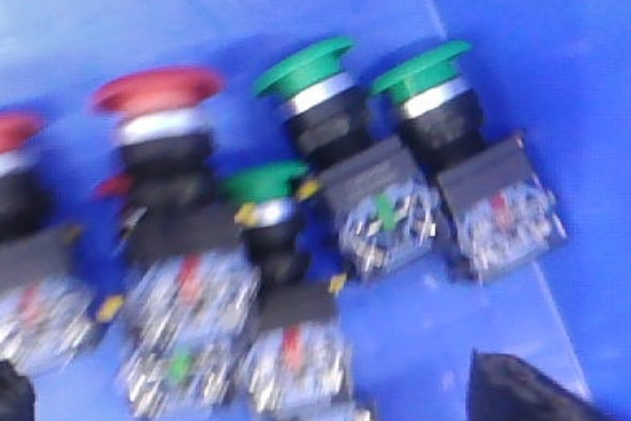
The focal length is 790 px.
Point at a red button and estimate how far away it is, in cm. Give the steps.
Location: (159, 89)
Edges: (93, 101), (222, 79)
Size in the image = sqrt((222 - 93)^2 + (101 - 79)^2) = 131 px
Physical size: about 3.7 cm
Depth = focal length * physical size / size in the image = 790 * 3.7 / 131 = 22.3 cm
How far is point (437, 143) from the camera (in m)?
0.263
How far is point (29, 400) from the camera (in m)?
0.107
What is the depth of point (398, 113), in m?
0.267
